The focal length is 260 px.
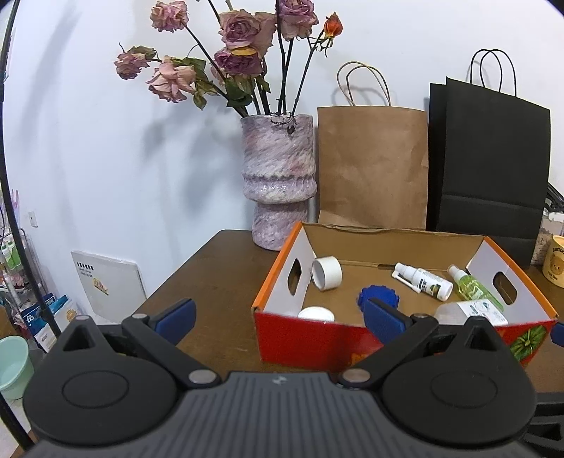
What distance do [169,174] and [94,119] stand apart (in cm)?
34.8

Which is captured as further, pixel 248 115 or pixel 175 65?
pixel 248 115

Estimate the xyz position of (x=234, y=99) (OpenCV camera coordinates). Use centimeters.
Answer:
(-7.7, -22.5, 39.3)

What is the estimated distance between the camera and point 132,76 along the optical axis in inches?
15.15

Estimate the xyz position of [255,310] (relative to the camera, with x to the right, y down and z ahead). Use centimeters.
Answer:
(-2.2, 6.6, 22.3)

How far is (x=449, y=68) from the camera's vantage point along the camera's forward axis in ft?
1.21

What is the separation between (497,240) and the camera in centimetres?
36.8

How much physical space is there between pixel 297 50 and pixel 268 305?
481 mm

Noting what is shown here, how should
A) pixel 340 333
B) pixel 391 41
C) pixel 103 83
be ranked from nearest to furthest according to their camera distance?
pixel 340 333, pixel 391 41, pixel 103 83

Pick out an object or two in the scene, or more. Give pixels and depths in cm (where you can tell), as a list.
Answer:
- white lid [316,314]
- green spray bottle [476,287]: 28.6 cm
- blue lid [379,296]
- black paper bag [490,169]: 33.6 cm
- white spray bottle [423,282]: 33.2 cm
- purple vase [279,180]: 42.1 cm

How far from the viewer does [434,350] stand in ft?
0.27

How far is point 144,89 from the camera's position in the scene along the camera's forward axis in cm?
53.5

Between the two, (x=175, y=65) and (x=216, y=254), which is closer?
(x=175, y=65)

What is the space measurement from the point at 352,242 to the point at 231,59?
1.087 ft

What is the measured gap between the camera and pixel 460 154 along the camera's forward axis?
0.34m

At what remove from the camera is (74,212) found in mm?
761

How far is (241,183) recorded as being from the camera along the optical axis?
57.7cm

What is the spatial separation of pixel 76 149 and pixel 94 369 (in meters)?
0.94
